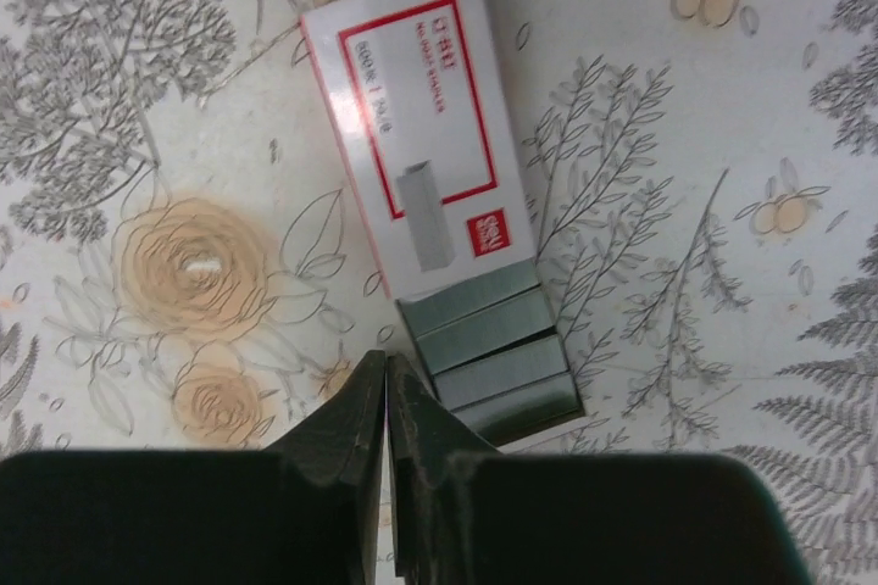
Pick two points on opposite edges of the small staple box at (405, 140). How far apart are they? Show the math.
Actual size ≈ 3.9 cm
Opposite edges: (344, 158), (507, 111)
Size in the image = √((507 - 344)² + (158 - 111)²) = 170 px
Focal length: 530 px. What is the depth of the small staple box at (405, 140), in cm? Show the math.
Distance = focal length · actual size / size in the image = 530 · 3.9 / 170 = 12.2 cm
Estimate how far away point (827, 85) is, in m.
0.13
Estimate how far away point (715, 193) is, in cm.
14.1
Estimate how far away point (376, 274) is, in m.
0.14
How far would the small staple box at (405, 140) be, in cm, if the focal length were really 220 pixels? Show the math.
Distance = focal length · actual size / size in the image = 220 · 3.9 / 170 = 5.0 cm
